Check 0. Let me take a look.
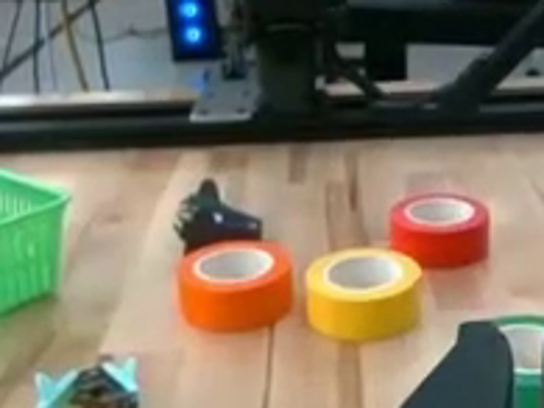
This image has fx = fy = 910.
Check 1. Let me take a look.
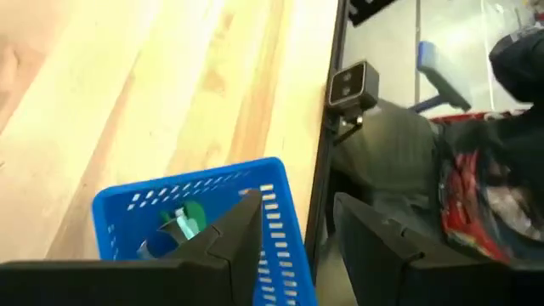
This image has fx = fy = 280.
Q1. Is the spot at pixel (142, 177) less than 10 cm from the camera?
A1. No

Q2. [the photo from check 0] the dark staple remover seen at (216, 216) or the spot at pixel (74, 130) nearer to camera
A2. dark staple remover seen at (216, 216)

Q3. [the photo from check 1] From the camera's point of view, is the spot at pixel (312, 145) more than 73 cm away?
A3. No

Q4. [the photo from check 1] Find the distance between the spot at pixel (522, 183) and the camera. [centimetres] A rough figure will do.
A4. 55

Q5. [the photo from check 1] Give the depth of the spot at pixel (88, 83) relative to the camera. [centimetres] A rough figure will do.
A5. 18

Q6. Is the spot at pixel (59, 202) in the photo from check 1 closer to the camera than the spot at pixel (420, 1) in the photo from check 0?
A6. Yes

